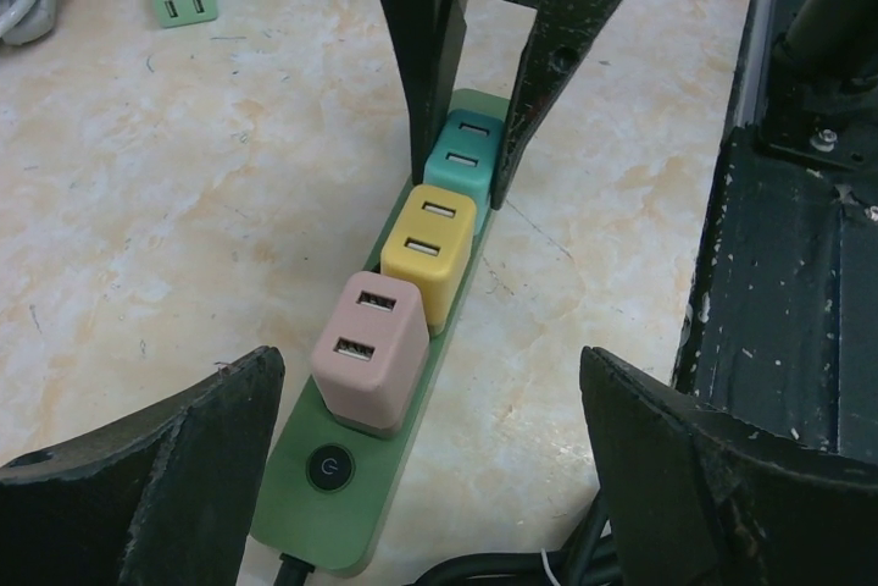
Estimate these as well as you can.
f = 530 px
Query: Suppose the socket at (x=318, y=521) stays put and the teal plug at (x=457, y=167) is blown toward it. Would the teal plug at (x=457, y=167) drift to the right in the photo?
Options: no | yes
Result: no
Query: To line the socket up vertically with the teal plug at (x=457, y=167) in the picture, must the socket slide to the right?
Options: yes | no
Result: yes
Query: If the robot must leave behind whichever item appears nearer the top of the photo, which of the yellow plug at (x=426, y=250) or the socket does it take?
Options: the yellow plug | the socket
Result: the socket
